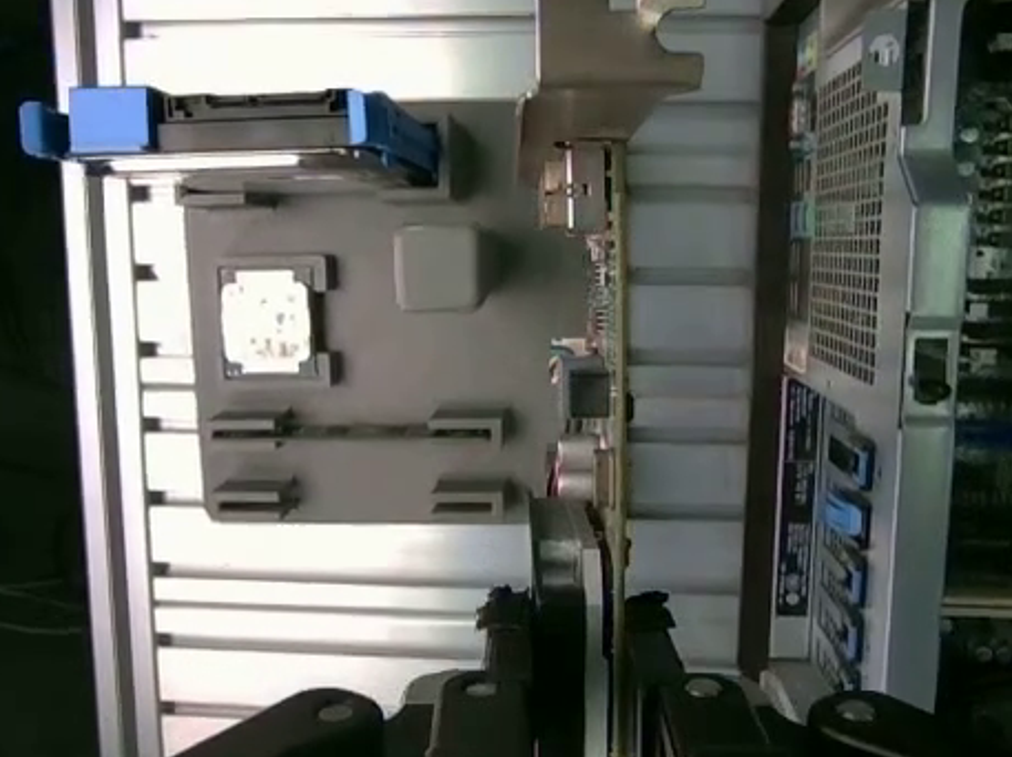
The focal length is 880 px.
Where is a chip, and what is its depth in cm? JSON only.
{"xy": [269, 313], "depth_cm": 42.3}
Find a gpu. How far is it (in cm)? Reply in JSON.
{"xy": [599, 399], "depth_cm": 15.5}
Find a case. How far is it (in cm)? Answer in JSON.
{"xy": [884, 156], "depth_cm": 27.7}
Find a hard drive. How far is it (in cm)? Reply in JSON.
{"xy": [233, 131], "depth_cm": 27.9}
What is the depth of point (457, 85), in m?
0.423
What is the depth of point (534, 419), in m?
0.438
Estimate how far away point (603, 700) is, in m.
0.139
